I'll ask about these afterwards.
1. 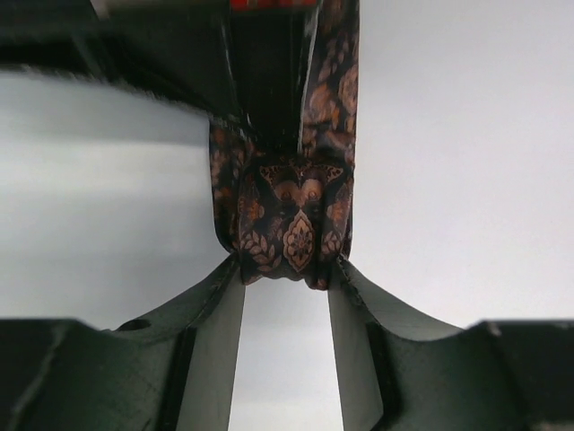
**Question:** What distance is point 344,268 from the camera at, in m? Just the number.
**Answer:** 0.120

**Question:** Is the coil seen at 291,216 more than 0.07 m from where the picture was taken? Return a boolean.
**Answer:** True

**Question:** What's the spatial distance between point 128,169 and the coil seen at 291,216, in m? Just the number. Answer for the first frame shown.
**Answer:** 0.092

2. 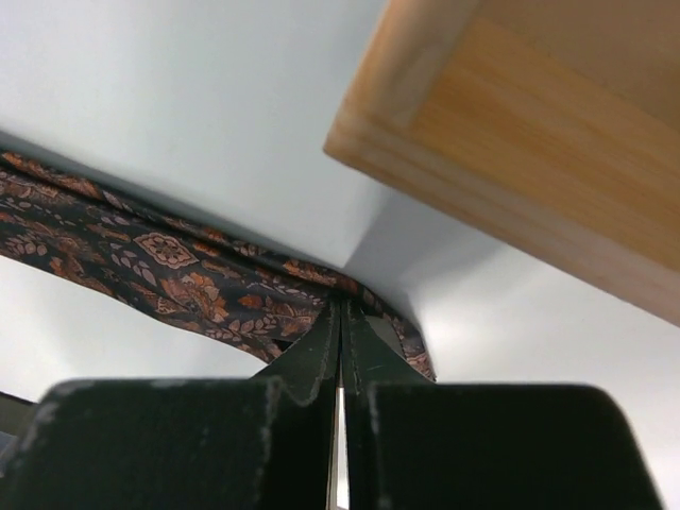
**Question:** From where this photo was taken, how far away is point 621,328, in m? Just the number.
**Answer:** 0.134

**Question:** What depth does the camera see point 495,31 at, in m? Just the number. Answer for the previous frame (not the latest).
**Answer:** 0.169

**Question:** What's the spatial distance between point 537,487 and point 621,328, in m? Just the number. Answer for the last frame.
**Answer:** 0.130

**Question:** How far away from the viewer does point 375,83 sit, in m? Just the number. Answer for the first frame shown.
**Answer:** 0.170

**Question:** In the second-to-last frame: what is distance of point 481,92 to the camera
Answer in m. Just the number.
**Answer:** 0.175

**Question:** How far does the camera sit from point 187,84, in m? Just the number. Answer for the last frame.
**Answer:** 0.103

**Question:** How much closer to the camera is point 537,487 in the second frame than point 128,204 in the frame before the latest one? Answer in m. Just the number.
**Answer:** 0.144

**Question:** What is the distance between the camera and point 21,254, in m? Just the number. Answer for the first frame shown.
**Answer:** 0.175

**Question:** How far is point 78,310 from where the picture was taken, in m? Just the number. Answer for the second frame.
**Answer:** 0.210

